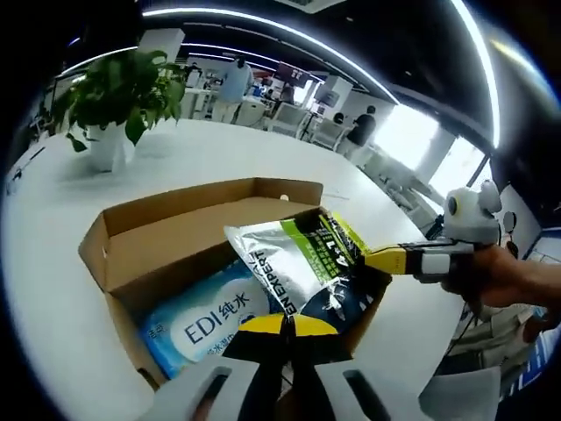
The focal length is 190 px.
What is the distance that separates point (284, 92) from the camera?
2.185 metres

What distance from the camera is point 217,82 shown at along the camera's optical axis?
181.8 centimetres

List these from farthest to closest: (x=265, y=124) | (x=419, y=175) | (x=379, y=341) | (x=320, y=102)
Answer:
1. (x=419, y=175)
2. (x=320, y=102)
3. (x=265, y=124)
4. (x=379, y=341)

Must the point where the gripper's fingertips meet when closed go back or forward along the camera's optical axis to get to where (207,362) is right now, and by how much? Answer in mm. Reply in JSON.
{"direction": "back", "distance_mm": 72}

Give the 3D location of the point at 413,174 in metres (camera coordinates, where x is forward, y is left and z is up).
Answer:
(3.583, -2.992, 1.290)

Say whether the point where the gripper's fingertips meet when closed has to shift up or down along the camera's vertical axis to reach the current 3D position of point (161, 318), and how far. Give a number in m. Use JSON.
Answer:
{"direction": "down", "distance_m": 0.035}

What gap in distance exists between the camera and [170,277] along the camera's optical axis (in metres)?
0.135

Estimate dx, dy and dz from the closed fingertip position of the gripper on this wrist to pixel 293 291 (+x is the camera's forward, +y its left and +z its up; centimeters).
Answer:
(0.4, -0.6, 0.5)

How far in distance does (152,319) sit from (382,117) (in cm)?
573.2

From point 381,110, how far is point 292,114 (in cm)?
362.7

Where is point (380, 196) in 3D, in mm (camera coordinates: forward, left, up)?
(828, -456, 162)

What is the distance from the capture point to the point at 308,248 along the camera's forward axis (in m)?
0.164

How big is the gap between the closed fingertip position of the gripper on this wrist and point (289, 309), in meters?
0.008

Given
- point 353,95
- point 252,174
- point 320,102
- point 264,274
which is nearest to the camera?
point 264,274

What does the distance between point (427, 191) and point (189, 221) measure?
456.6 cm

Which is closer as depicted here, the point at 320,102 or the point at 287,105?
the point at 287,105

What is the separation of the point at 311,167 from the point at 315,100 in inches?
122.09

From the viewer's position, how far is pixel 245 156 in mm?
556

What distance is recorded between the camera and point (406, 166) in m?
3.703

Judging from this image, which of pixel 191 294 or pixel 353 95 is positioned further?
pixel 353 95

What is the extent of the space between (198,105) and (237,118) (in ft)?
2.640

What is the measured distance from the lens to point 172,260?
13.0 cm

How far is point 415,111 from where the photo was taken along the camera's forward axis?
325.5 centimetres

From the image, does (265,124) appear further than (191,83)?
No

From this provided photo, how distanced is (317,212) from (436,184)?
15.019 ft

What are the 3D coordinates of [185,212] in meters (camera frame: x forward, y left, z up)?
(0.266, 0.168, 0.026)

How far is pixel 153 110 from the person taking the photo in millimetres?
257
